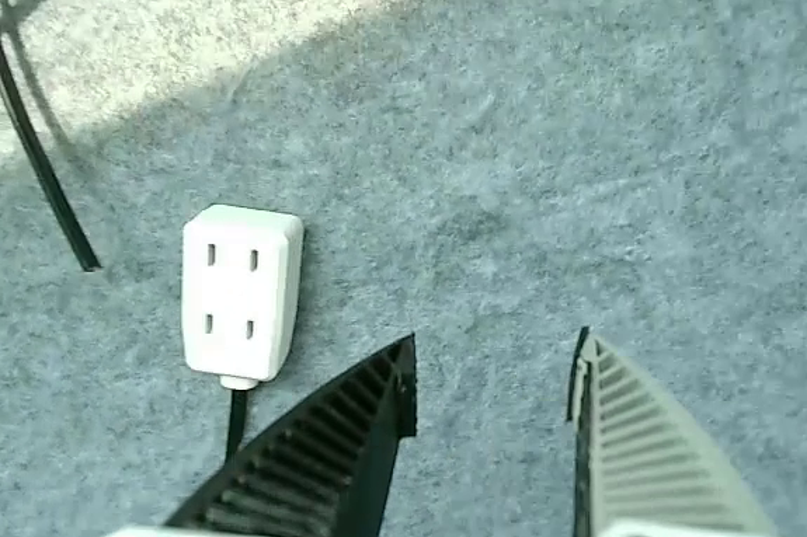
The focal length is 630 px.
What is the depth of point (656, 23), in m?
0.18
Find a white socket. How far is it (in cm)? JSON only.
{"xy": [242, 292], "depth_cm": 18.3}
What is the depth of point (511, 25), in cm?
18.3
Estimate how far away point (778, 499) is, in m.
0.22
